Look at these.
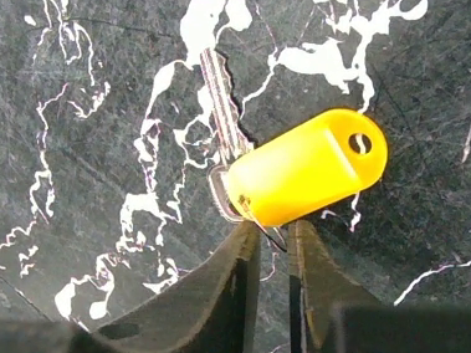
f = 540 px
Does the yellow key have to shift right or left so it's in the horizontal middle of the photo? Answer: left
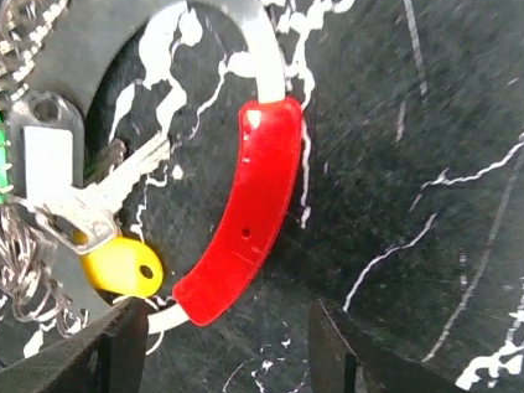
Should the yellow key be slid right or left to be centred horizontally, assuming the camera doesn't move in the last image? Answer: right
